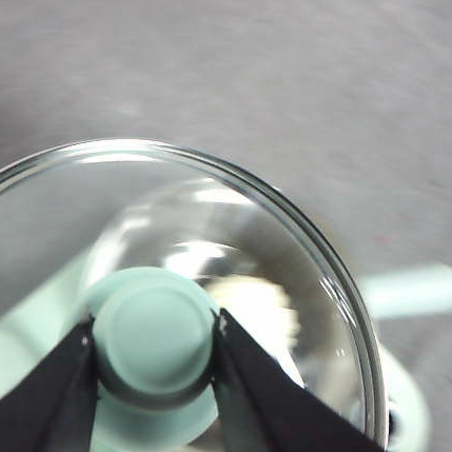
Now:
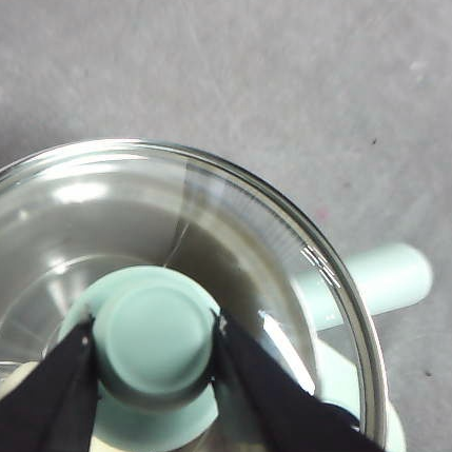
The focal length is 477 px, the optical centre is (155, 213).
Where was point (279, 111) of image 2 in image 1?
[356, 147]
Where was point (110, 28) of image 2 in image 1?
[223, 64]
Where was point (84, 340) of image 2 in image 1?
on the gripper
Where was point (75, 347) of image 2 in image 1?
on the gripper
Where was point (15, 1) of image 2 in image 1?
[151, 35]
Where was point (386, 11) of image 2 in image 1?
out of view
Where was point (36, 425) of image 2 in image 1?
on the gripper
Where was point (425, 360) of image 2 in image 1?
out of view
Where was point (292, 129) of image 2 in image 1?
[365, 164]
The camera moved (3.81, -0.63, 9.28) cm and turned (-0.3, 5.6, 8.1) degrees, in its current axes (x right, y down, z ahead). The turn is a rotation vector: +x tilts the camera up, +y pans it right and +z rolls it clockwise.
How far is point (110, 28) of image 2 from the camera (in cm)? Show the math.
Same point in image 1: (223, 64)
Lens distortion: small
Without the rotation = (223, 64) rotated by (0.3, -5.6, -8.1) degrees = (155, 58)
Disparity in x = 155 - 110 = 45 px
Pixels from centre = 155 - 155 = 0 px
Depth = (focal length * move right - pixels from centre * move ahead) / disparity = (477 * 3.81 - 0 * 9.28) / 45 = (1817.37 - 0) / 45 = 1817.37 / 45 = 40.4 cm
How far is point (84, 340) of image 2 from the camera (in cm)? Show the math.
Same point in image 1: it moves with the camera, so can't triangulate
Depth ~ 10.4 cm
